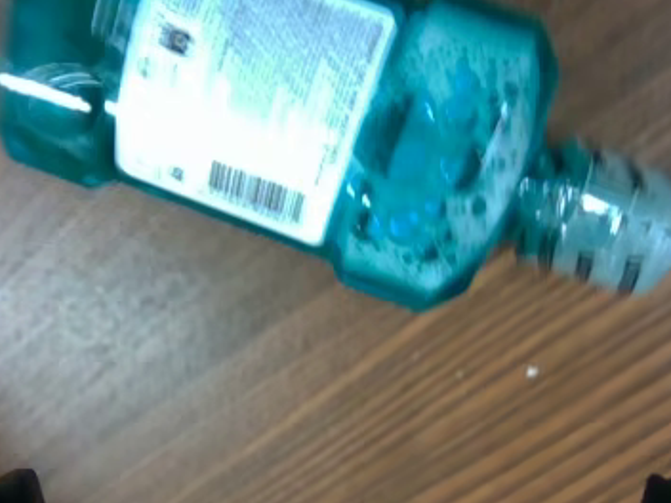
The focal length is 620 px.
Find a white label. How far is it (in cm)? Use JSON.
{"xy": [260, 46], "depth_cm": 13.7}
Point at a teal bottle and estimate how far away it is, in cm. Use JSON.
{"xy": [319, 105], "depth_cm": 13.9}
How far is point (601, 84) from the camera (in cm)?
16.4
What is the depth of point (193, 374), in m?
0.21
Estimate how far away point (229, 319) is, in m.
0.20
